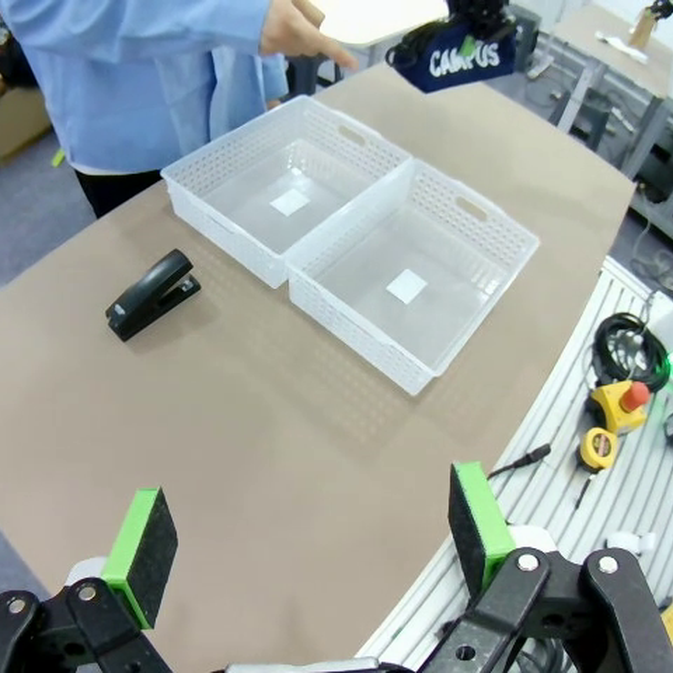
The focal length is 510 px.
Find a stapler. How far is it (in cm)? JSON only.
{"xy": [153, 293], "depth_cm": 56.2}
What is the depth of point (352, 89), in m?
0.898
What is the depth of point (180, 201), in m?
0.644
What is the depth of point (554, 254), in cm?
70.8
